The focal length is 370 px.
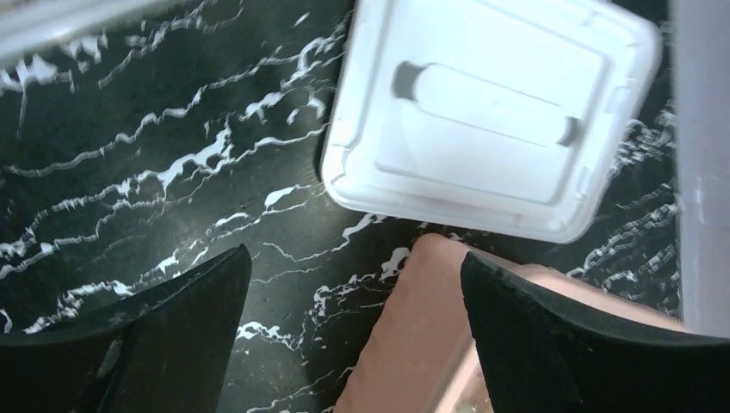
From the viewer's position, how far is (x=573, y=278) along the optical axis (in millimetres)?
428

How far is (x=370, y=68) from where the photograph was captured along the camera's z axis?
11.38 inches

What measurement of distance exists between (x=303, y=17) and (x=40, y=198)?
224mm

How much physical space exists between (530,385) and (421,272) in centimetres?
23.4

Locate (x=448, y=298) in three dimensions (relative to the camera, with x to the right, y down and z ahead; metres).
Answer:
(0.064, 0.063, 0.266)

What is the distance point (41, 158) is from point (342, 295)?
249 mm

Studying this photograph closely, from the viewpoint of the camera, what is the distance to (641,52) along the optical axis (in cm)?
36.4

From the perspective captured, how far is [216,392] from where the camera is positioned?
0.114m

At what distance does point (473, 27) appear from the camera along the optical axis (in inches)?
11.99

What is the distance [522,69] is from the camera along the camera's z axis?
0.329 metres

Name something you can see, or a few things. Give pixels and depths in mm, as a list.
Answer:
- white lid (491, 113): 333 mm
- black marbled table (129, 198): 270 mm
- pink tub (413, 345): 285 mm

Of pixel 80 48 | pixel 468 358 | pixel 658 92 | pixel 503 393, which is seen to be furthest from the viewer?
pixel 658 92

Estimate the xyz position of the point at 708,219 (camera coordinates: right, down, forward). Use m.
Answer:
(0.429, 0.012, 0.450)

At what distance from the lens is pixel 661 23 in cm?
36.2

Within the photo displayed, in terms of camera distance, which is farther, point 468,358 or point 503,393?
point 468,358

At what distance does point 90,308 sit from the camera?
0.284 meters

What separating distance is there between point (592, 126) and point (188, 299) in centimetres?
40.8

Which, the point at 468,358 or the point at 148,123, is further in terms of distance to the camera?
the point at 148,123
